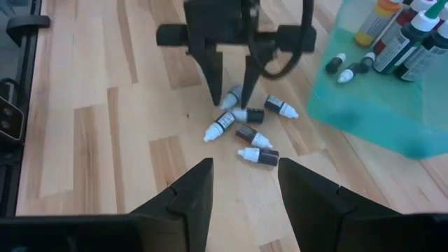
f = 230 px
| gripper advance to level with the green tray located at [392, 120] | 0.150 metres |
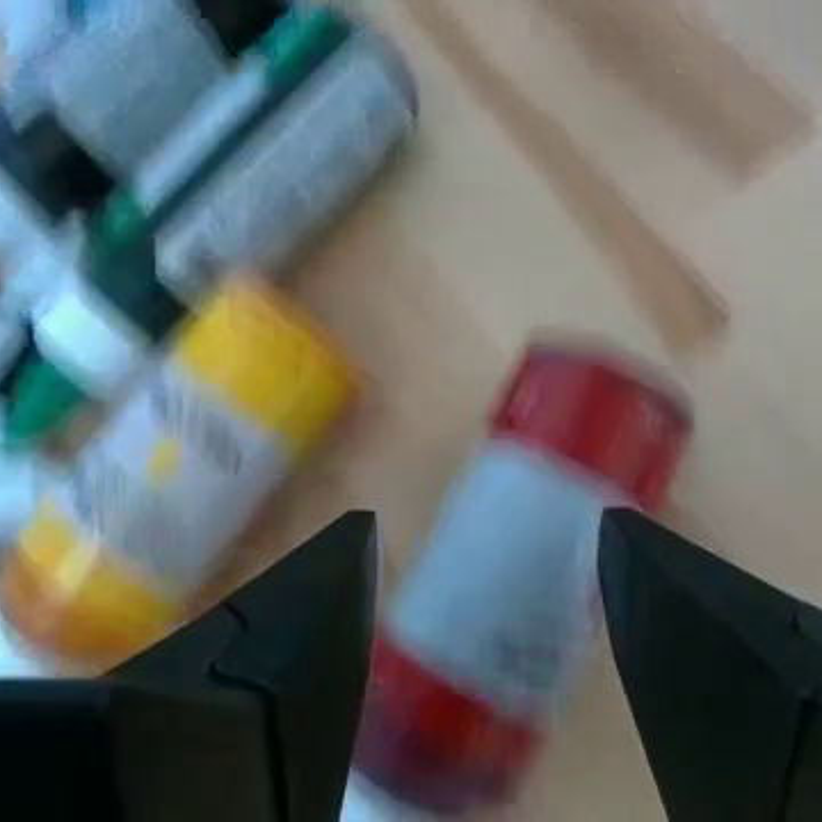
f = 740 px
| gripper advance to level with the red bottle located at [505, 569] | 0.009 metres |
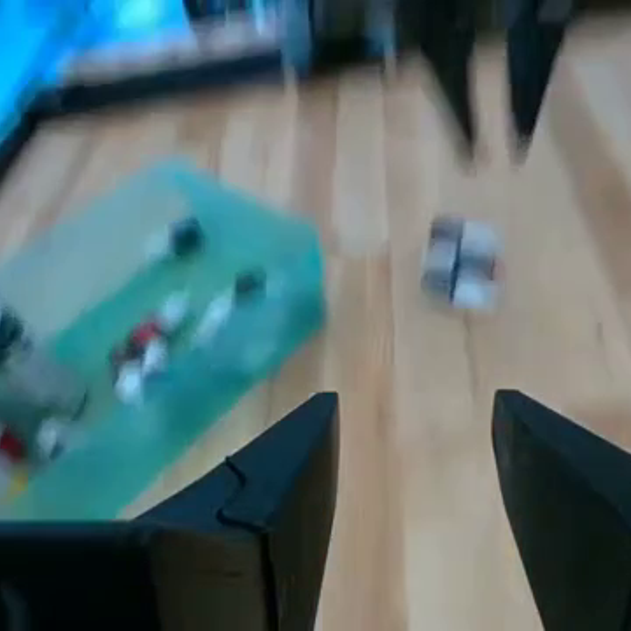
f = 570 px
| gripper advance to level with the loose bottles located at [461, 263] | 0.265 metres |
